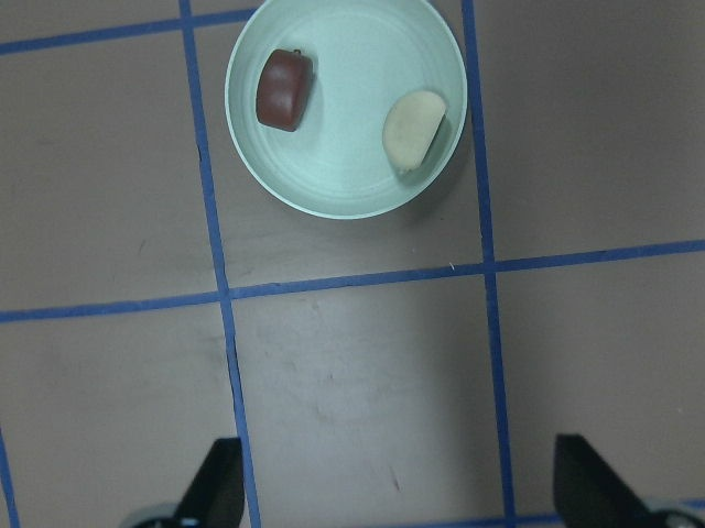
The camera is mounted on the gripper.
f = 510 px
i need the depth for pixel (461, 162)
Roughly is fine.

45 centimetres

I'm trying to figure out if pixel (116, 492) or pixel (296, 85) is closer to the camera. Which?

Pixel (296, 85)

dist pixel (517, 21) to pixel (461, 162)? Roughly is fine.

13 centimetres

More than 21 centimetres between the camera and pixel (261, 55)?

Yes

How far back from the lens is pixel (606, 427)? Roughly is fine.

47 centimetres

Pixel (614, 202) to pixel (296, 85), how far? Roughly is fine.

29 centimetres

